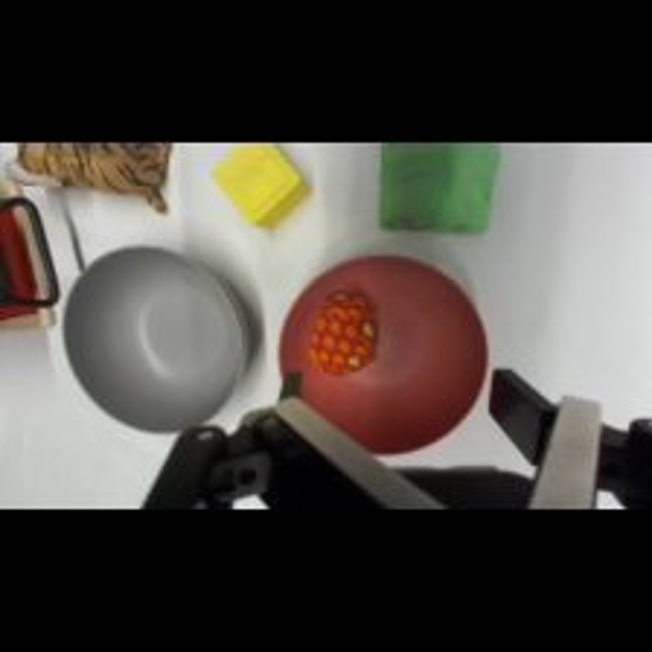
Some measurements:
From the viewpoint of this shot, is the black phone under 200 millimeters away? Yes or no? Black phone not visible
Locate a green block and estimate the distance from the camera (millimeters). (438, 187), 271 millimeters
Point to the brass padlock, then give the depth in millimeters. No brass padlock visible
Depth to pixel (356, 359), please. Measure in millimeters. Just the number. 311
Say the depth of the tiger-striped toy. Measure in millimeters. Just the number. 293
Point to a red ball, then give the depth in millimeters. (344, 333), 308 millimeters
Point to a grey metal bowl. (152, 339)
